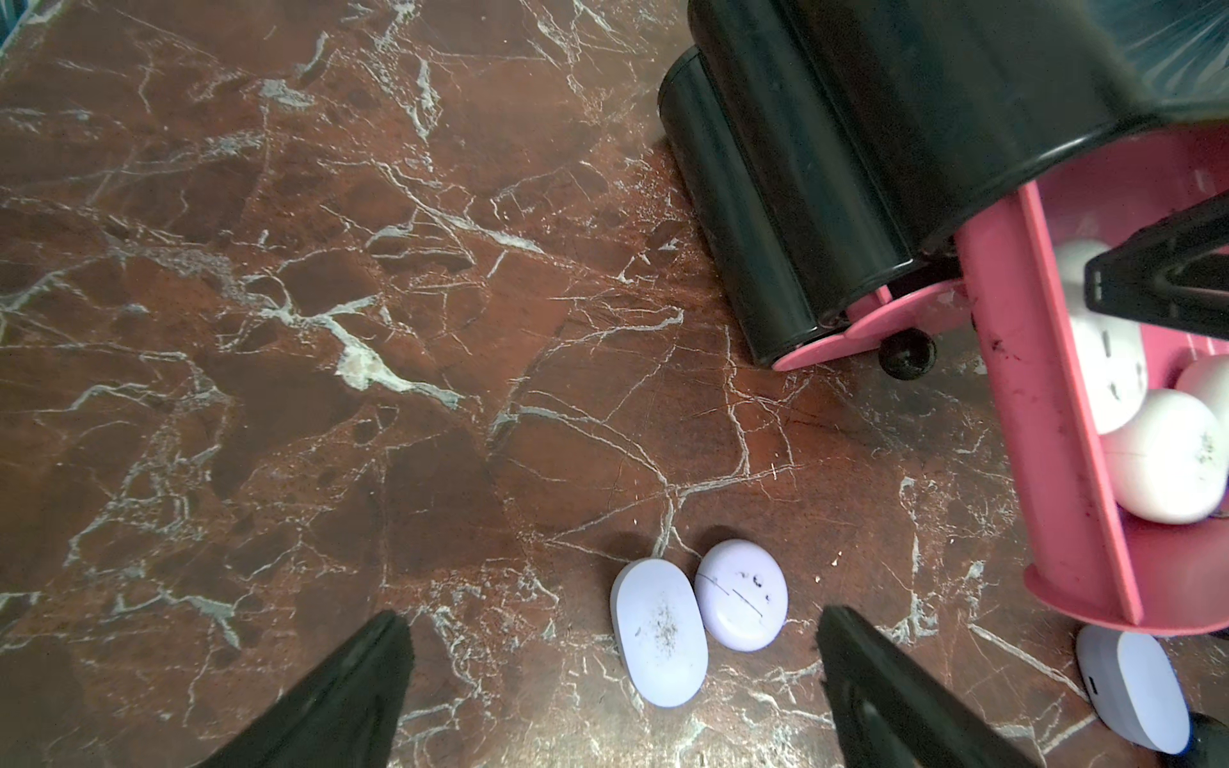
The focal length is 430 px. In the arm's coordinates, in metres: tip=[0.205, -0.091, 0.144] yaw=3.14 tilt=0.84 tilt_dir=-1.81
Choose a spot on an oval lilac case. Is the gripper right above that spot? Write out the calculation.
Oval lilac case: pixel (657, 632)
Spot straight below the gripper: (547, 580)
Error right in the image ≈ 0.049 m
Error up in the image ≈ -0.020 m
Image right, in the arm's axes = (cos(yaw), sin(yaw)) = (cos(3.14), sin(3.14)) = (-1.000, 0.002)
Image up, in the arm's axes = (-sin(yaw), cos(yaw)) = (-0.002, -1.000)
Move = error right * image right + error up * image up = 0.049 * (-1.000, 0.002) + (-0.020) * (-0.002, -1.000) = (-0.049, 0.020) m
Target = tip + move = (0.205, -0.091) + (-0.049, 0.020) = (0.156, -0.071) m
Distance to move = sqrt((-0.049)^2 + 0.020^2) = 0.053 m
Lined up (within 0.02 m)? 0.053 >= 0.02, so no
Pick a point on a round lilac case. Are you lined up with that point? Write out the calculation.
Round lilac case: pixel (740, 603)
Spot straight below the gripper: (547, 580)
Error right in the image ≈ 0.095 m
Error up in the image ≈ -0.010 m
Image right, in the arm's axes = (cos(yaw), sin(yaw)) = (cos(3.14), sin(3.14)) = (-1.000, 0.002)
Image up, in the arm's axes = (-sin(yaw), cos(yaw)) = (-0.002, -1.000)
Move = error right * image right + error up * image up = 0.095 * (-1.000, 0.002) + (-0.010) * (-0.002, -1.000) = (-0.095, 0.010) m
Target = tip + move = (0.205, -0.091) + (-0.095, 0.010) = (0.110, -0.081) m
Distance to move = sqrt((-0.095)^2 + 0.010^2) = 0.096 m
Lined up (within 0.02 m)? 0.096 >= 0.02, so no
